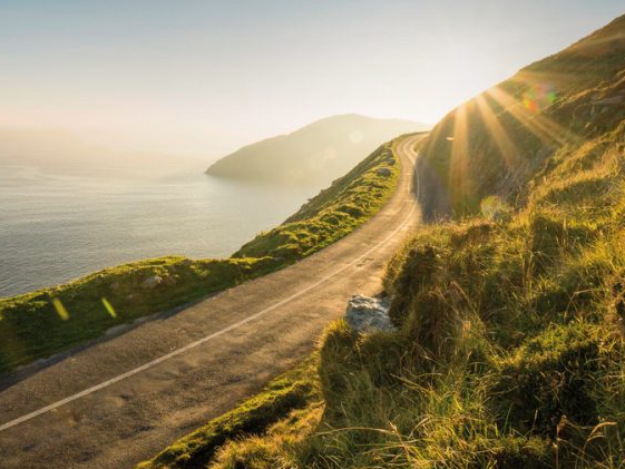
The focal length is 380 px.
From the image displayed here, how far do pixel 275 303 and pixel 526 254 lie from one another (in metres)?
10.8

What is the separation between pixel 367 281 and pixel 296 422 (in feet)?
34.5

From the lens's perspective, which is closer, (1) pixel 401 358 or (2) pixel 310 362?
(1) pixel 401 358

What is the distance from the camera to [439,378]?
17.1 feet

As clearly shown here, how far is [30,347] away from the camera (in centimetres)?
1222

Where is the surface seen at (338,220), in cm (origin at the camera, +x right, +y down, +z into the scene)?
(168, -135, 2893)

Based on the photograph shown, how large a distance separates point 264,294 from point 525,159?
74.5 feet

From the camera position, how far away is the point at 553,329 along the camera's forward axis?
15.4ft

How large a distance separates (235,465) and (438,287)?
4598 mm

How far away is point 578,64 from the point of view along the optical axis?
129 feet

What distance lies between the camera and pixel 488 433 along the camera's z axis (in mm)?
3937

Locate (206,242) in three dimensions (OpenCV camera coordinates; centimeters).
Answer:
(-1966, 91, 6736)

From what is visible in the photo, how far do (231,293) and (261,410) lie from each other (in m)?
7.75

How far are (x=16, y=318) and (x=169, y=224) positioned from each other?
221ft

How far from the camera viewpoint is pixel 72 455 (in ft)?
28.3

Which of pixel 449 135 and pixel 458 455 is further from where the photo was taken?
pixel 449 135

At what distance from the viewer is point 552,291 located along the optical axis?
5297 mm

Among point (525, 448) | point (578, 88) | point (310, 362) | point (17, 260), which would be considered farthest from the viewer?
point (17, 260)

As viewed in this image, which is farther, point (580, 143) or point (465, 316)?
point (580, 143)

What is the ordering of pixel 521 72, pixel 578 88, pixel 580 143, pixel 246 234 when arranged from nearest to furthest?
pixel 580 143 < pixel 578 88 < pixel 521 72 < pixel 246 234

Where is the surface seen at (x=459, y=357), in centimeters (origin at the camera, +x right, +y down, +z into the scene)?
(181, 150, 524)

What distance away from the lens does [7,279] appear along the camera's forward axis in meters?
41.0

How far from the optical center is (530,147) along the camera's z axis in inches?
1163
